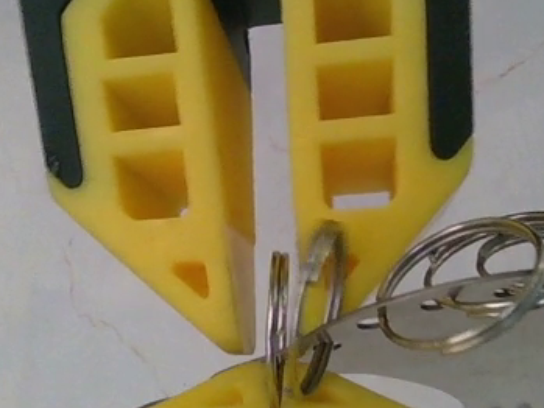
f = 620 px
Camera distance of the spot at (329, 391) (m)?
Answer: 0.083 metres.
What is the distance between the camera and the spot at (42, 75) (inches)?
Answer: 3.6 inches.
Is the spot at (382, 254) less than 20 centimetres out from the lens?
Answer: Yes.
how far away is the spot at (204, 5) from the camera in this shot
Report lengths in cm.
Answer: 9.5 centimetres.
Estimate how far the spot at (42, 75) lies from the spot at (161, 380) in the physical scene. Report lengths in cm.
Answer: 32.7 centimetres.
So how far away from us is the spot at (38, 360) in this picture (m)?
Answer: 0.478 metres.
